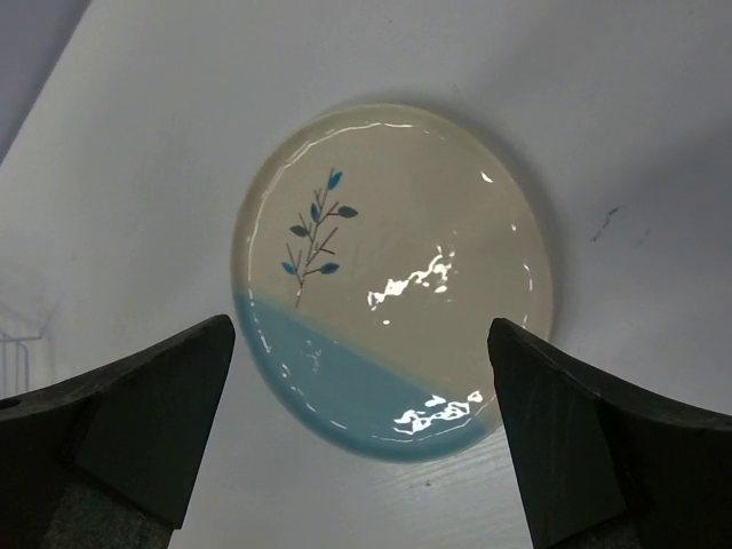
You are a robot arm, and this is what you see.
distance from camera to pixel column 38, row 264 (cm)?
45.9 centimetres.
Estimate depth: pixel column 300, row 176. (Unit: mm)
279 millimetres.
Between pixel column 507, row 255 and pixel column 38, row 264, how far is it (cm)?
47.6 centimetres.
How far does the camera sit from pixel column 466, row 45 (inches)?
8.8 inches.
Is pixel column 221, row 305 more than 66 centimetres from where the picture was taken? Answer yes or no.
No.
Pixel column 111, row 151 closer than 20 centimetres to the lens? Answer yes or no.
No.
